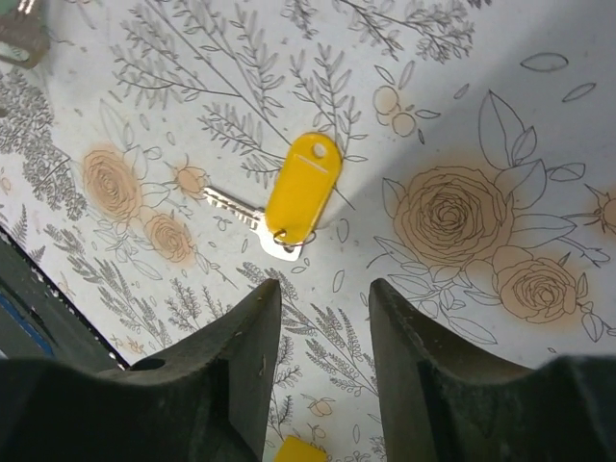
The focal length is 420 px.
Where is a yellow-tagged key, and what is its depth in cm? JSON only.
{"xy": [309, 173], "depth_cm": 16.5}
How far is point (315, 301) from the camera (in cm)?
19.4
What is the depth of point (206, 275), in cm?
21.5
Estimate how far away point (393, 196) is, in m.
0.158
